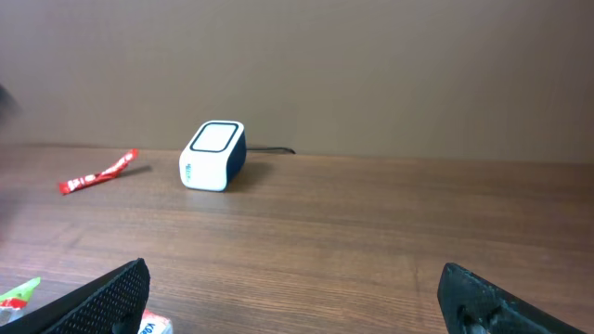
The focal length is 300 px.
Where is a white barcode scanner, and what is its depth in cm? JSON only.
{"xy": [213, 154], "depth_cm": 50.1}
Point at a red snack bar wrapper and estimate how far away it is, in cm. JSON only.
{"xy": [75, 185], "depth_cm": 54.8}
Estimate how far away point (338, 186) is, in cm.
51.0
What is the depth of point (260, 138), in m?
0.645
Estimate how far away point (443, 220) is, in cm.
41.5
